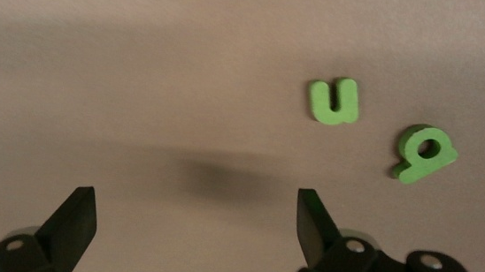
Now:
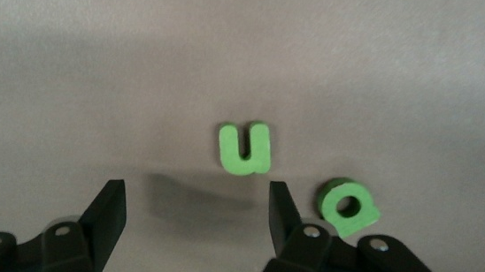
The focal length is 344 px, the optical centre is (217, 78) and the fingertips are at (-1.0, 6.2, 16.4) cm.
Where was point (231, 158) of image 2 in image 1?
[323, 110]
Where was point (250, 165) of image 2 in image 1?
[339, 116]
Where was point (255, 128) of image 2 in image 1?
[344, 84]
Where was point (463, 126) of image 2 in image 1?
out of view
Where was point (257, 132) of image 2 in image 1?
[346, 87]
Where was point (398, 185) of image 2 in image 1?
[475, 128]
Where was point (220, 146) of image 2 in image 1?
[313, 99]
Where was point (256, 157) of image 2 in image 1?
[345, 109]
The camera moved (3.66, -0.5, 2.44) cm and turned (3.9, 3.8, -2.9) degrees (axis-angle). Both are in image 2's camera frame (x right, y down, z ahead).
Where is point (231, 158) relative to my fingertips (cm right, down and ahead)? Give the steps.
Same point in image 1: (323, 110)
Lens distortion: small
Without the rotation = (323, 110) rotated by (-3.9, -3.8, 2.9) degrees = (297, 138)
Disparity in x = 297 - 231 = 66 px
Pixels from centre = 297 - 217 = 80 px
Depth = (focal length * move right - pixels from centre * move ahead) / disparity = (344 * 3.66 - 80 * 2.44) / 66 = (1259.04 - 195.2) / 66 = 1063.84 / 66 = 16.1 cm
Right of the camera = (x - centre x) * depth / focal length = (231 - 217) * 16.1 / 344 = 0.7 cm
Down from the camera = (y - centre y) * depth / focal length = (158 - 78) * 16.1 / 344 = 3.7 cm
From the fingertips = (right, down, depth) - fingertips = (0.7, 3.7, 16.1) - (-1.0, 6.2, 16.4) = (1.7, -2.5, -0.3) cm
If I closed now, would that point be between the fingertips? no
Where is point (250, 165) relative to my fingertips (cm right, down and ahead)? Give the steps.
Same point in image 1: (339, 116)
Lens distortion: small
Without the rotation = (339, 116) rotated by (-3.9, -3.8, 2.9) degrees = (312, 144)
Disparity in x = 312 - 250 = 62 px
Pixels from centre = 312 - 217 = 95 px
Depth = (focal length * move right - pixels from centre * move ahead) / disparity = (344 * 3.66 - 95 * 2.44) / 62 = (1259.04 - 231.8) / 62 = 1027.24 / 62 = 16.6 cm
Right of the camera = (x - centre x) * depth / focal length = (250 - 217) * 16.6 / 344 = 1.6 cm
Down from the camera = (y - centre y) * depth / focal length = (165 - 78) * 16.6 / 344 = 4.2 cm
From the fingertips = (right, down, depth) - fingertips = (1.6, 4.2, 16.6) - (-1.0, 6.2, 16.4) = (2.6, -2.0, 0.2) cm
If I closed now, would that point be between the fingertips? no
